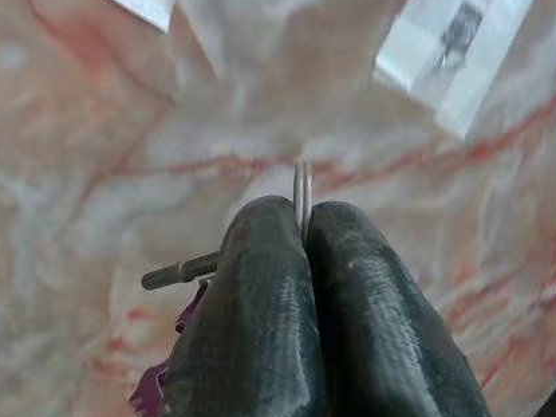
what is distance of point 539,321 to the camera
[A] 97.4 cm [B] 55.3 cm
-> [B]
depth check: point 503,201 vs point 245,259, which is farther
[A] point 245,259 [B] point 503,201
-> [B]
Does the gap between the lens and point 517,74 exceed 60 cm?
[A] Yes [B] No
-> [B]
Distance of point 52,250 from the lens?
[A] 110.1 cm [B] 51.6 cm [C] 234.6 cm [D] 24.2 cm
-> [D]
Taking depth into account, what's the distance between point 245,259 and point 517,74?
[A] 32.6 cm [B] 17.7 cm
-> [A]
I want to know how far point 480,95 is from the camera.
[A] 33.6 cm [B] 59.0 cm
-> [A]
